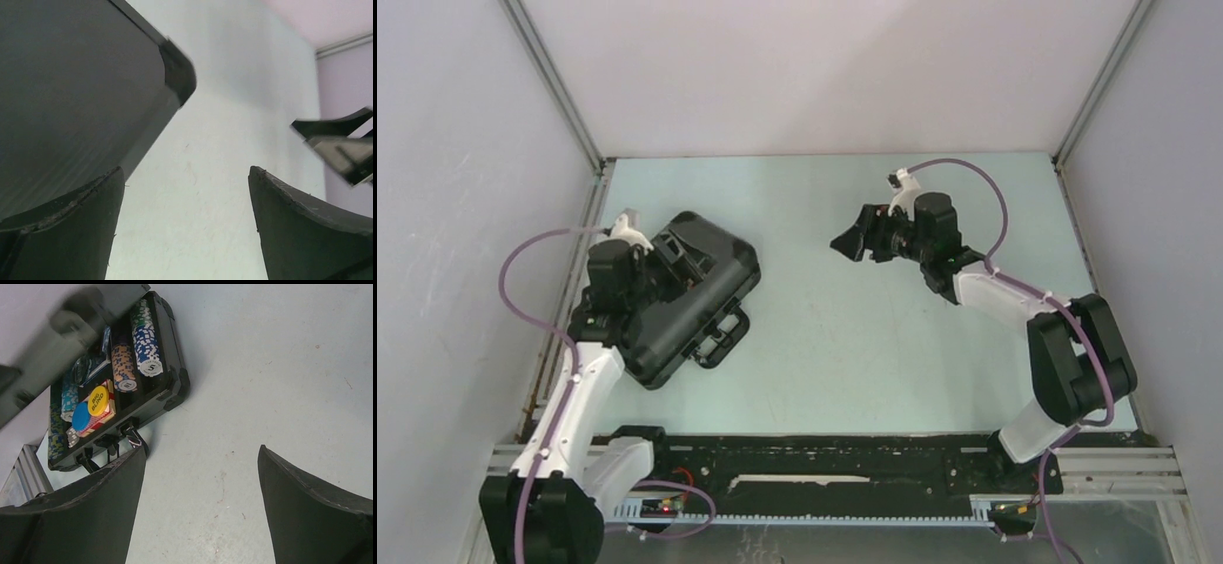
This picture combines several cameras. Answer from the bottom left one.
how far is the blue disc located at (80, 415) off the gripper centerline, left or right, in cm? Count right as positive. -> -20.8
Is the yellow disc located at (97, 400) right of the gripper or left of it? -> left
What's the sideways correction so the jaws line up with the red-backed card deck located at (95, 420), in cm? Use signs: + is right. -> -17.4
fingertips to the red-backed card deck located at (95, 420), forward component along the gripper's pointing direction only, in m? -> 0.181
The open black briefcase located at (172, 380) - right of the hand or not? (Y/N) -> N
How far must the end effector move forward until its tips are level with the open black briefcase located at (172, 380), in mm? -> 183
